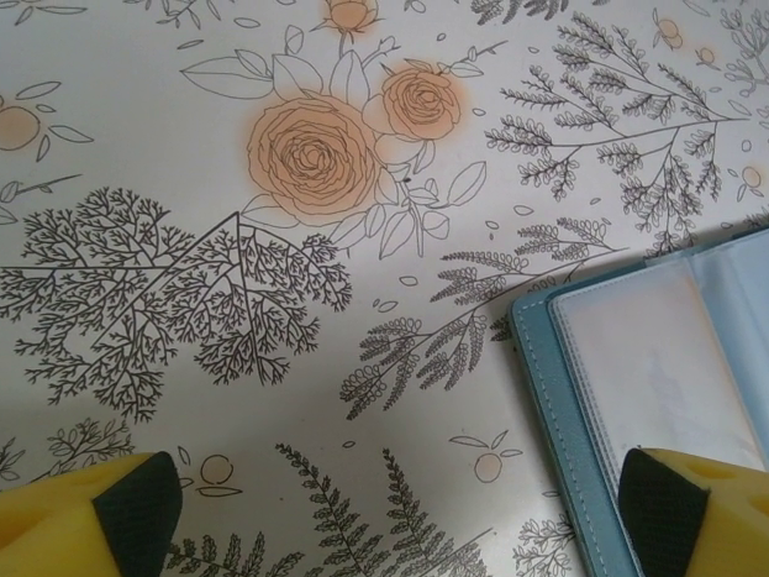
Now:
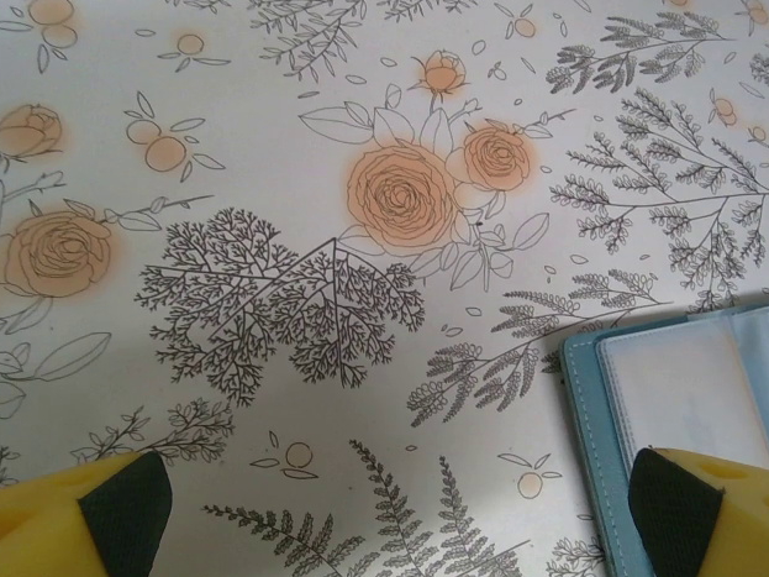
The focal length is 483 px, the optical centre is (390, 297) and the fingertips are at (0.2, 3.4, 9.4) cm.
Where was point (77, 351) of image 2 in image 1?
out of view
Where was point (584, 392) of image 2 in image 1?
[539, 358]
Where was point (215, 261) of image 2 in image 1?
[91, 253]
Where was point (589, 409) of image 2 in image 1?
[545, 376]
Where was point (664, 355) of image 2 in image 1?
[623, 307]
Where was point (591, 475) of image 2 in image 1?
[553, 448]
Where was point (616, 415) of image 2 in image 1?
[576, 380]
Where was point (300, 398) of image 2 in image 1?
[211, 403]
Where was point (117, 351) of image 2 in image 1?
out of view
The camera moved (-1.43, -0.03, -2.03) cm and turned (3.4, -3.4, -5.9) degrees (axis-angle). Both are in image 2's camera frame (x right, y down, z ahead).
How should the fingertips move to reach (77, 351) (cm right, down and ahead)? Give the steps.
Same point in image 1: out of view, so can't triangulate
Depth ≈ 13.2 cm
Right of the camera = (x - centre x) * depth / focal length = (77 - 390) * 13.2 / 483 = -8.6 cm
Down from the camera = (y - centre y) * depth / focal length = (351 - 297) * 13.2 / 483 = 1.5 cm
Offset = (right, down, depth) - fingertips = (-8.6, 1.5, 13.2) - (0.2, 3.4, 9.4) = (-8.8, -1.9, 3.8) cm
Between the fingers? no
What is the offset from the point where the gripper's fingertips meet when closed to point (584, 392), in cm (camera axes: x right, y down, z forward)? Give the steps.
Same point in image 1: (539, 358)
Lens distortion: small, but the shift is too small to rely on once the turn is undone
Depth ≈ 15.5 cm
Right of the camera = (x - centre x) * depth / focal length = (584 - 390) * 15.5 / 483 = 6.2 cm
Down from the camera = (y - centre y) * depth / focal length = (392 - 297) * 15.5 / 483 = 3.0 cm
Offset = (right, down, depth) - fingertips = (6.2, 3.0, 15.5) - (0.2, 3.4, 9.4) = (6.0, -0.4, 6.1) cm
Between the fingers? no
